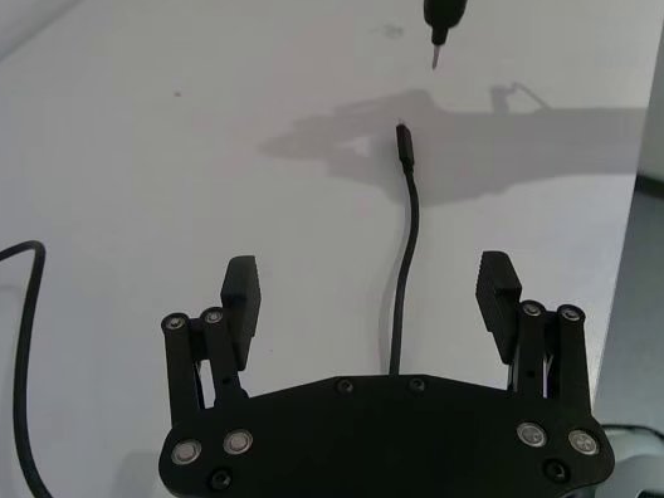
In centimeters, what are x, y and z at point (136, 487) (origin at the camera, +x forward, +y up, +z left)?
(27.7, -13.1, 10.7)

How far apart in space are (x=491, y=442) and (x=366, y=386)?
3.0 centimetres

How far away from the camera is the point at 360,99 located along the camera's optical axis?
1.338ft

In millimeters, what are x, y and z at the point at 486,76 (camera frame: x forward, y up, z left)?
(404, 144, -129)

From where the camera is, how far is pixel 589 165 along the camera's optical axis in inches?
13.48

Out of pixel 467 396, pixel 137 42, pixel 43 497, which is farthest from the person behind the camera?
pixel 137 42

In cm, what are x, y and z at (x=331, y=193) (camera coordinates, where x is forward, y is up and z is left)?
(36.1, 4.1, 0.0)

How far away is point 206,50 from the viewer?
1.545 feet

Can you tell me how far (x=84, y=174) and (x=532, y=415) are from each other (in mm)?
387

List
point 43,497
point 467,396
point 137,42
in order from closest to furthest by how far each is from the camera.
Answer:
point 467,396, point 43,497, point 137,42

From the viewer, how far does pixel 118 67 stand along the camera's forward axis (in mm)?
473

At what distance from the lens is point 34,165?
409mm

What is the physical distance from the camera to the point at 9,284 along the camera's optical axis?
0.36 m

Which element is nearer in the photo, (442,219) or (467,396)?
(467,396)

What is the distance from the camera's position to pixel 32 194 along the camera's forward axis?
15.46 inches

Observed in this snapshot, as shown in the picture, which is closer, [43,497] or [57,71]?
[43,497]

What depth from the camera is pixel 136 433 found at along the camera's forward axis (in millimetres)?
296

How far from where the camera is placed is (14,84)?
0.48 m

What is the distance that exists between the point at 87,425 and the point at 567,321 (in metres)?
0.28

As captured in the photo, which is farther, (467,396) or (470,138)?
(470,138)

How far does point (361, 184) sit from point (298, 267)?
0.260ft

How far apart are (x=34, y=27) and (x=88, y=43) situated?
0.08 metres

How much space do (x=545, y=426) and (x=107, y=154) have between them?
39.5 centimetres
